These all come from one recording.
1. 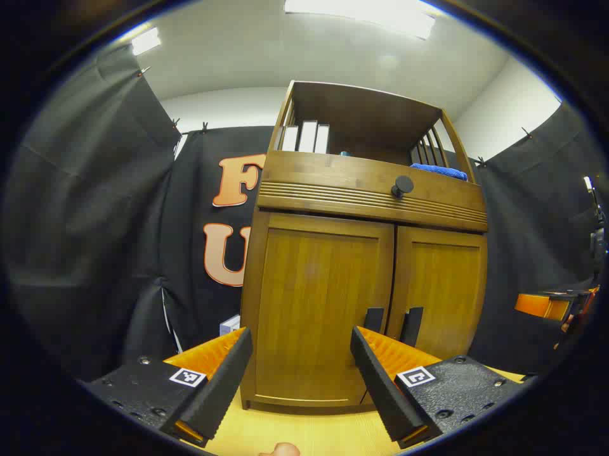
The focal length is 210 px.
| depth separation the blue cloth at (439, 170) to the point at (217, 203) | 20 in |
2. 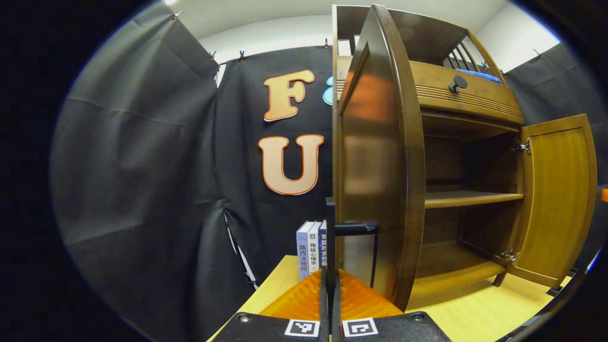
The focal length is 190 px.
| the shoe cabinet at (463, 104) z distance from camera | 12 in |
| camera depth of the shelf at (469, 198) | 12 in |
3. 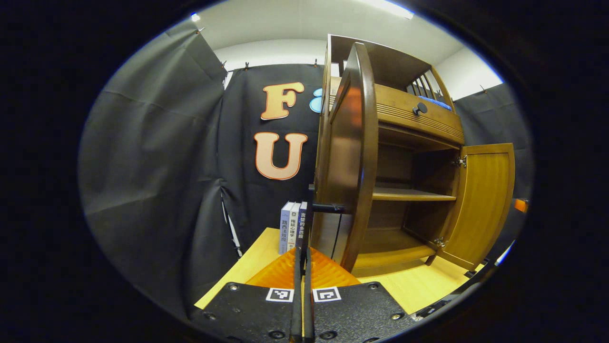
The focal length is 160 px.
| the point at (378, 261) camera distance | 18 in |
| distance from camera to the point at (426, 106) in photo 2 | 13 in |
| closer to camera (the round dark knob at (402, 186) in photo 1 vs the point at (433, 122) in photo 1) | the round dark knob at (402, 186) in photo 1 |
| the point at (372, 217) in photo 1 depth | 15 in |
